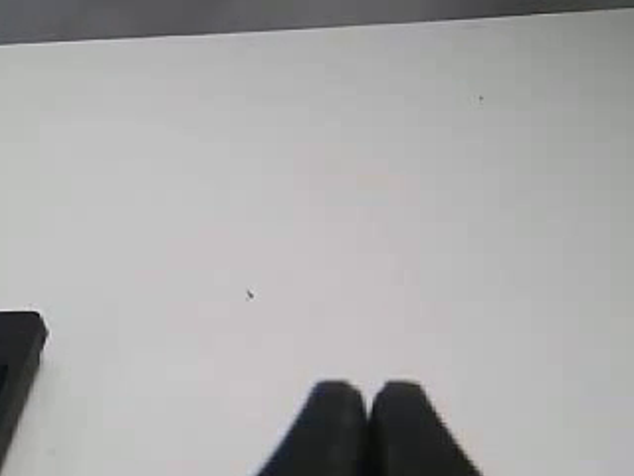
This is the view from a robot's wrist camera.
Straight-line distance, the surface at x=78, y=395 to the surface at x=157, y=403: 3.2cm.
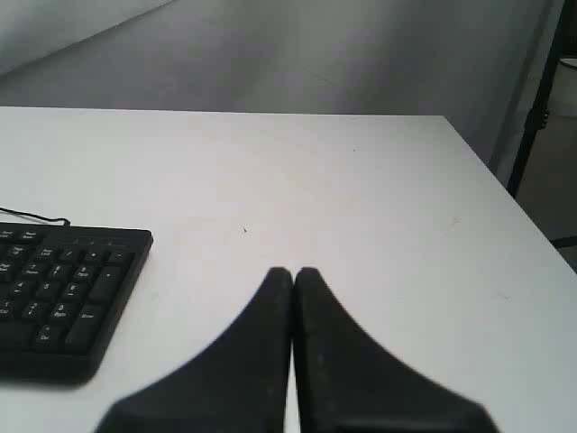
Straight-line distance, the surface at x=574, y=92 to the dark stand leg at x=535, y=110: 7.9cm.
